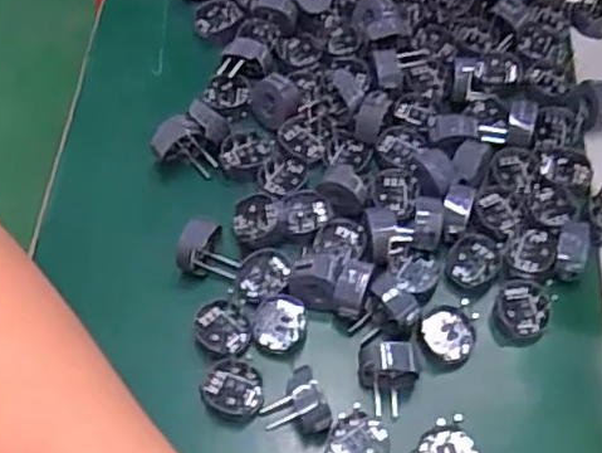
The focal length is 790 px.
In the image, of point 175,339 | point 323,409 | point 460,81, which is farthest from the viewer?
point 460,81

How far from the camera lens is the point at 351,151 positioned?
0.434 m

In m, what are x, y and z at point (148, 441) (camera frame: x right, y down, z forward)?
(-0.060, 0.085, 0.311)

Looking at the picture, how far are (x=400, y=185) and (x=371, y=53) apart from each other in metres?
0.090

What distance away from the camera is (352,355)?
380 millimetres

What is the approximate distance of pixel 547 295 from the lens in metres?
0.381

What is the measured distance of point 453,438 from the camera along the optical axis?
1.147 feet

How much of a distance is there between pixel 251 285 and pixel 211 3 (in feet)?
0.655

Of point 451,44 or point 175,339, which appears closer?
point 175,339

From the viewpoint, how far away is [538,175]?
1.375 feet

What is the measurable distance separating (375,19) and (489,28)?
0.229 feet

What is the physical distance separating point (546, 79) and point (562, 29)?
0.128ft

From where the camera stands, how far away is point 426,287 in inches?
15.50

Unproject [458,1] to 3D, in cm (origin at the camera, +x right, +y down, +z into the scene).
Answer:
(9.5, -13.6, 47.8)

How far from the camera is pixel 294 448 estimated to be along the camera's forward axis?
36.1cm

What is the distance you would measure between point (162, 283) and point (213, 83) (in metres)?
0.122

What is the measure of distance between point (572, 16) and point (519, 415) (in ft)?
0.850

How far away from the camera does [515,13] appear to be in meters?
0.471

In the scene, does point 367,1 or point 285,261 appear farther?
point 367,1

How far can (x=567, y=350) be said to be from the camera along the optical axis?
0.379 meters

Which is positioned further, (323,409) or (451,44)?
(451,44)

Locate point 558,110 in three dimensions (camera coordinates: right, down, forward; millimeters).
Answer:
(145, -66, 441)

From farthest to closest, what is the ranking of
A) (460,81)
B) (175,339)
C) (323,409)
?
(460,81), (175,339), (323,409)
